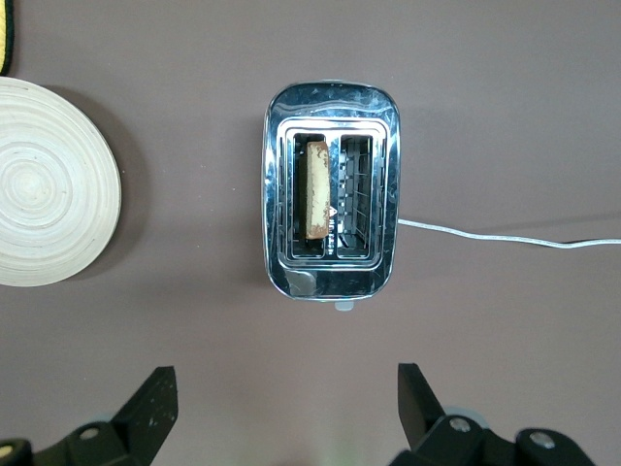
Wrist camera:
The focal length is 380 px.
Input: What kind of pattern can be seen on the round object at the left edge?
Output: It has fine concentric rings running around its surface.
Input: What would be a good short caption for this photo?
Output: Bread in a toaster, from above
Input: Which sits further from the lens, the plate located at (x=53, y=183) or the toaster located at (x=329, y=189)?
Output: plate
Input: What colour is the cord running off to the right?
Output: The cord is white.
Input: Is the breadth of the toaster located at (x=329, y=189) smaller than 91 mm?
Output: No
